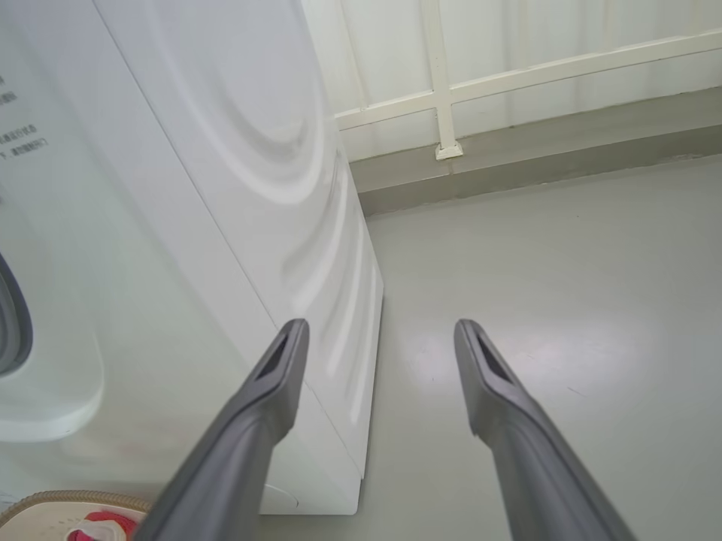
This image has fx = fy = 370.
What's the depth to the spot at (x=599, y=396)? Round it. 19 inches
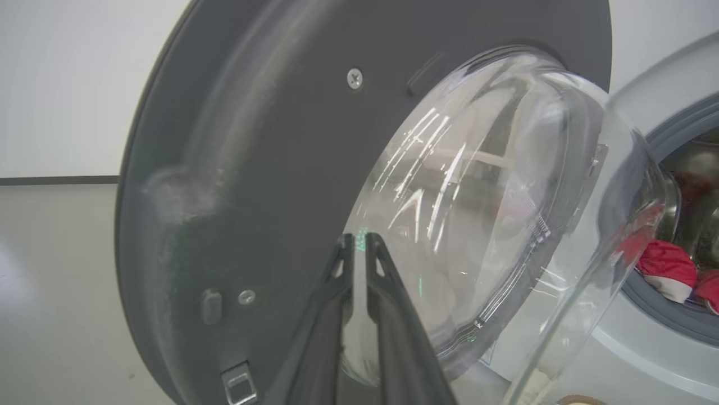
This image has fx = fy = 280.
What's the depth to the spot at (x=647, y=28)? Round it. 11 inches
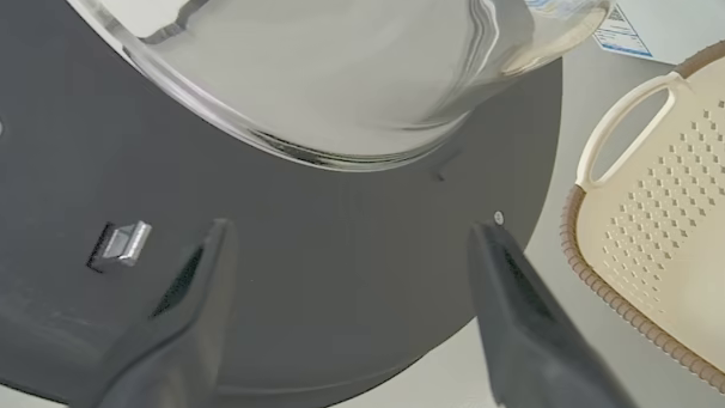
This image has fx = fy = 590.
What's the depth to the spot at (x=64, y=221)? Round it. 6 inches
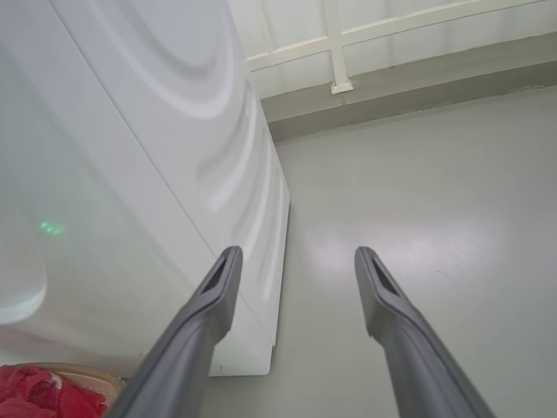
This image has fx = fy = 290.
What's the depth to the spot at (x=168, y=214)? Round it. 10 inches
